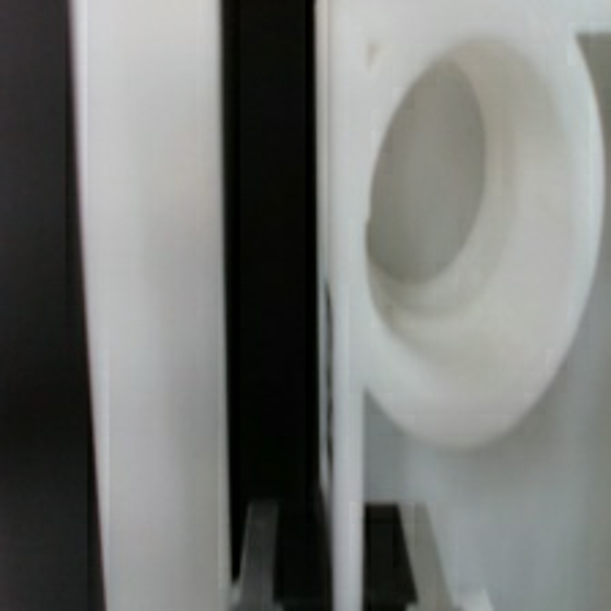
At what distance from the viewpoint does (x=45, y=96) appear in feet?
0.292

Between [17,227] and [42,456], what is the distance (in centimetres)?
2.9

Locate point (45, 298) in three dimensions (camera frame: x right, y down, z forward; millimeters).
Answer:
(-57, 0, 93)

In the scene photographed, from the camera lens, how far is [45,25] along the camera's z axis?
8.7cm

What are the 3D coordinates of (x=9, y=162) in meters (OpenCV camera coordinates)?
(-0.062, -0.016, 0.089)

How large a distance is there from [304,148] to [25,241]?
0.061m

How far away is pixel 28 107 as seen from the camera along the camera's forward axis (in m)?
0.089

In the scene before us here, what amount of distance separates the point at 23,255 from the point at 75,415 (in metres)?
0.022

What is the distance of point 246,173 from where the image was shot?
0.099m

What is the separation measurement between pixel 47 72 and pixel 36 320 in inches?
1.17

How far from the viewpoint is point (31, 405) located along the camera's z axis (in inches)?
3.75

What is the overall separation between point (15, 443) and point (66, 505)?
0.013 meters

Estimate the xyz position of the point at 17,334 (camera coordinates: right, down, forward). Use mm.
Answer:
(-63, 4, 93)

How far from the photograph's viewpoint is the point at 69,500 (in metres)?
0.099

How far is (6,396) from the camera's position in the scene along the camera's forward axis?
0.309ft

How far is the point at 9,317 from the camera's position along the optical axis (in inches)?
3.64

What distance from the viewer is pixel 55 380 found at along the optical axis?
0.314ft

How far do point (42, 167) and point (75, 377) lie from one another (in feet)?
0.086
